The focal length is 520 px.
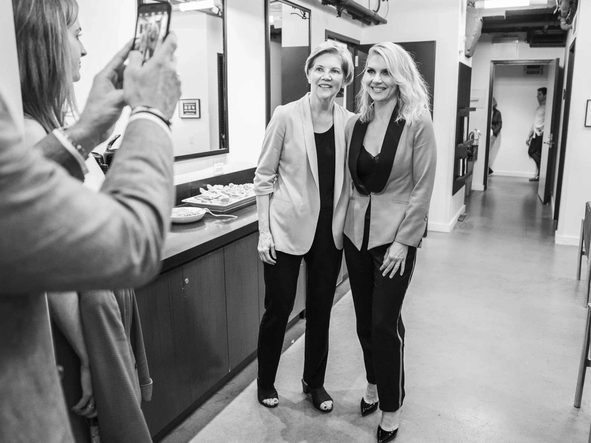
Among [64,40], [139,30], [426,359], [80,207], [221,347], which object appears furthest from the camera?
[426,359]

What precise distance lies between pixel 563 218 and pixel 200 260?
5.02 m

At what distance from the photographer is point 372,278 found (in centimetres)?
240

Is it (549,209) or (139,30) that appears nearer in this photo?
(139,30)

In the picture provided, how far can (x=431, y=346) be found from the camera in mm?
3395

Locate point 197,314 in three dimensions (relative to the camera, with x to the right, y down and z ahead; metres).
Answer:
(-0.47, 0.44, 2.48)

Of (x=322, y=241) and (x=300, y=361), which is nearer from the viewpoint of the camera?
(x=322, y=241)

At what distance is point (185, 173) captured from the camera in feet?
10.8

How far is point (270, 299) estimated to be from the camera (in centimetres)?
252

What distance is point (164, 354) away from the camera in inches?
88.7

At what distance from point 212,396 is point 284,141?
4.61 ft

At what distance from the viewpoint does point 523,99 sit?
11.3 metres

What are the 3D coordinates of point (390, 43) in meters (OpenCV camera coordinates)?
(0.41, -0.78, 2.29)

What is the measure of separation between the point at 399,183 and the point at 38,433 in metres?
1.85

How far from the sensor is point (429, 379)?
9.72 ft

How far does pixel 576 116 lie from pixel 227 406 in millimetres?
5072

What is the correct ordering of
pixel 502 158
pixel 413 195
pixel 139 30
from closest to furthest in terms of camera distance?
pixel 139 30 → pixel 413 195 → pixel 502 158

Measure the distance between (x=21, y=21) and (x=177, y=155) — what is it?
2.02 meters

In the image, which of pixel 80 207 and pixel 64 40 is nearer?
pixel 80 207

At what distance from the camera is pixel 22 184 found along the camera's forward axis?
524mm

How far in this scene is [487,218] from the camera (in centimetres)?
741

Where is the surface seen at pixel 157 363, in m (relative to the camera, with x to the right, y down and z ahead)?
(-0.59, 0.61, 2.21)

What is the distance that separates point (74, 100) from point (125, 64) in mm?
465
